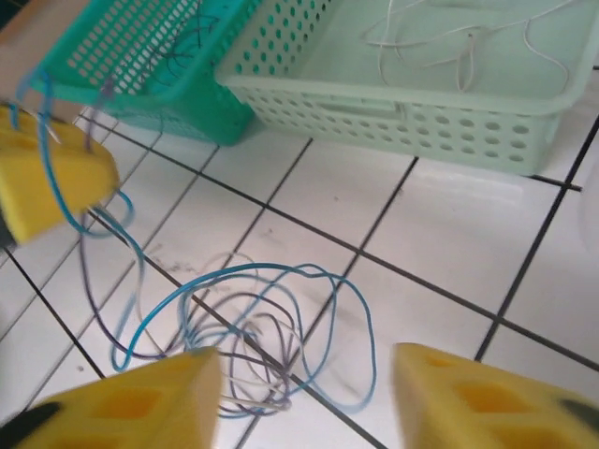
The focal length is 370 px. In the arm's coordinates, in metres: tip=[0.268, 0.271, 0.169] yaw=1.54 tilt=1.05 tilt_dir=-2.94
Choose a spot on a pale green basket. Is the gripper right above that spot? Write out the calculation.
Pale green basket: at (300, 65)
Spot straight below the gripper: (406, 413)
Error right in the image ≈ -0.053 m
Error up in the image ≈ 0.324 m
Image right, in the arm's axes = (cos(yaw), sin(yaw)) = (cos(1.54), sin(1.54)) = (0.031, 1.000)
Image up, in the arm's axes = (-sin(yaw), cos(yaw)) = (-1.000, 0.031)
Move = error right × image right + error up × image up = -0.053 × (0.031, 1.000) + 0.324 × (-1.000, 0.031) = (-0.326, -0.043) m
New position = tip + move = (0.268, 0.271) + (-0.326, -0.043) = (-0.058, 0.228) m
Distance to move = √((-0.326)² + (-0.043)²) = 0.329 m
Lined up (within 0.02 m)? 0.329 ≥ 0.02, so no
